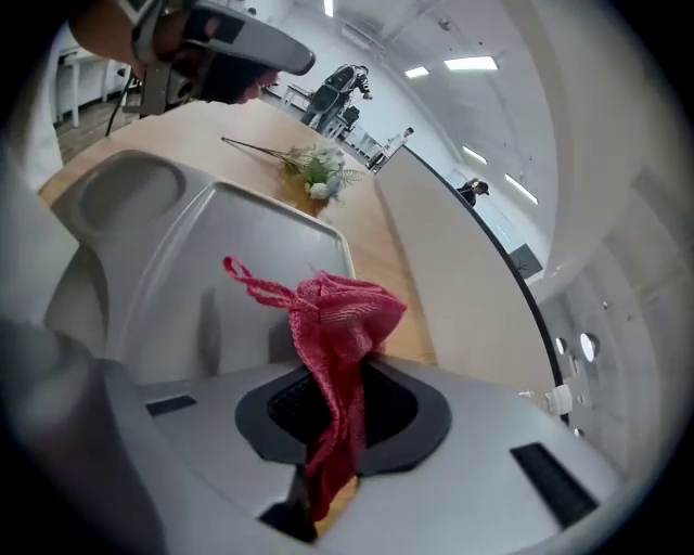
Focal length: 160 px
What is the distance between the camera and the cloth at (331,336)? The depth is 8.9cm.
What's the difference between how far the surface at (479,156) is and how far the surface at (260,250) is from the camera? The surface at (479,156) is farther by 354.3cm.
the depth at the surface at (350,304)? The camera is 9.2cm from the surface at (350,304).
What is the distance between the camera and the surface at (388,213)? Estimated at 65.1cm.
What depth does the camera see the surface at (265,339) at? The depth is 8.7cm.
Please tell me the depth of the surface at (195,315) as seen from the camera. Estimated at 6.8cm.
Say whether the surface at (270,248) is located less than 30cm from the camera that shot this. Yep
